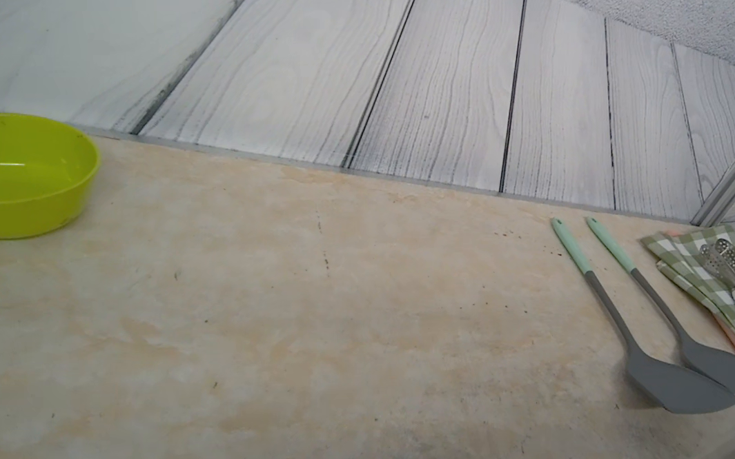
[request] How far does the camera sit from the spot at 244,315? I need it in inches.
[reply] roughly 15.6 inches
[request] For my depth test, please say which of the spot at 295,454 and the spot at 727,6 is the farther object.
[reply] the spot at 727,6
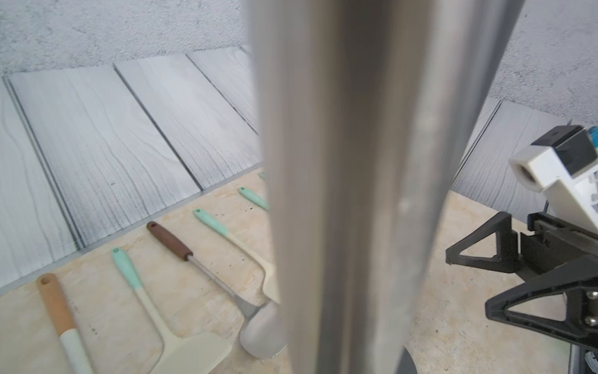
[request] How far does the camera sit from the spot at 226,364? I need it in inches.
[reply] roughly 13.0 inches
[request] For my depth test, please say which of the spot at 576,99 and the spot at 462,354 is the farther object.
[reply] the spot at 576,99
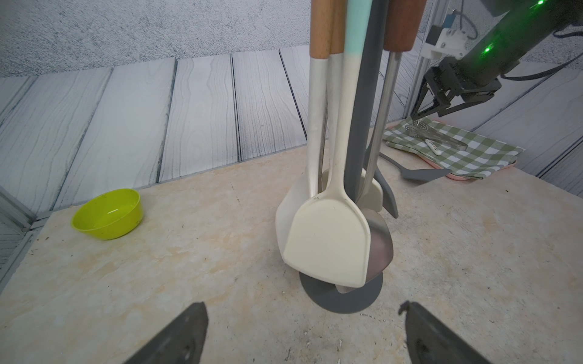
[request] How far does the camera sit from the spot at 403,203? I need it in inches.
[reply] roughly 17.6 inches
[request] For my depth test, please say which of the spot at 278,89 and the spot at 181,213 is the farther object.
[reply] the spot at 278,89
